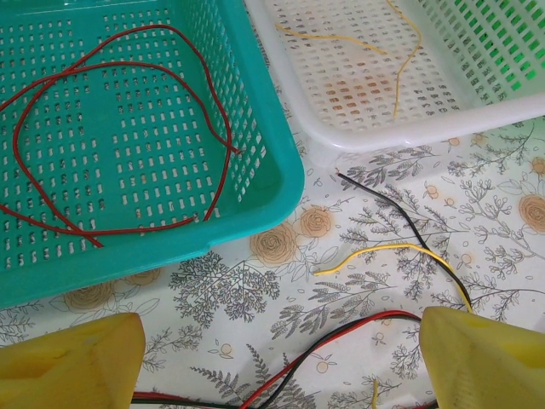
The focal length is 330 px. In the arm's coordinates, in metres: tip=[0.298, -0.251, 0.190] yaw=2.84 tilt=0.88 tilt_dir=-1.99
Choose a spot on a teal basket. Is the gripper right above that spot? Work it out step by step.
Teal basket: pixel (117, 144)
Spot straight below the gripper: (251, 344)
Offset right in the image: about -0.123 m
Offset up in the image: about 0.166 m
Image right, in the arm's axes = (cos(yaw), sin(yaw)) = (cos(2.84), sin(2.84)) = (-0.955, 0.297)
Image up, in the arm's axes = (-sin(yaw), cos(yaw)) = (-0.297, -0.955)
Move = offset right * image right + offset up * image up = -0.123 * (-0.955, 0.297) + 0.166 * (-0.297, -0.955) = (0.068, -0.195) m
New position = tip + move = (0.298, -0.251) + (0.068, -0.195) = (0.366, -0.446) m
Distance to move = sqrt(0.068^2 + (-0.195)^2) = 0.207 m
Lined up (within 0.02 m)? 0.207 >= 0.02, so no
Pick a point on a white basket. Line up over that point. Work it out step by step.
White basket: pixel (473, 78)
Spot straight below the gripper: (251, 344)
Offset right in the image: about 0.224 m
Offset up in the image: about 0.250 m
Image right, in the arm's axes = (cos(yaw), sin(yaw)) = (cos(2.84), sin(2.84)) = (-0.955, 0.297)
Image up, in the arm's axes = (-sin(yaw), cos(yaw)) = (-0.297, -0.955)
Move = offset right * image right + offset up * image up = 0.224 * (-0.955, 0.297) + 0.250 * (-0.297, -0.955) = (-0.288, -0.172) m
New position = tip + move = (0.298, -0.251) + (-0.288, -0.172) = (0.010, -0.423) m
Distance to move = sqrt((-0.288)^2 + (-0.172)^2) = 0.335 m
Already lined up (within 0.02 m)? 0.335 >= 0.02, so no
